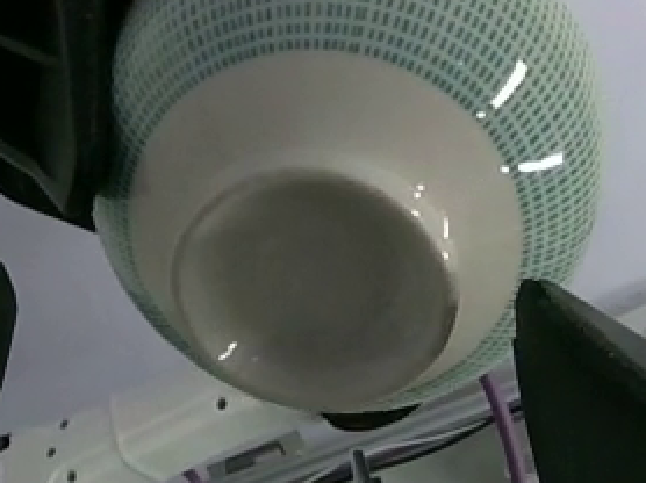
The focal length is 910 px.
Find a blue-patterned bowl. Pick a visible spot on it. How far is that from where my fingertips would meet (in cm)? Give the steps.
Where the fingertips would meet: pixel (260, 293), depth ≈ 14.9 cm
Blue-patterned bowl: pixel (359, 103), depth ≈ 14.8 cm
Forward = object depth − fingertip depth = 14.8 − 14.9 = -0.1 cm
Right of the fingertips ≈ 1.6 cm
Down from the fingertips ≈ -3.1 cm
Distance = √(forward² + right² + down²) = √((-0.1)² + 1.6² + (-3.1)²) = 3.5 cm
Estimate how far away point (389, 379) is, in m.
0.153
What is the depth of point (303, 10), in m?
0.154
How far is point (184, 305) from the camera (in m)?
0.151
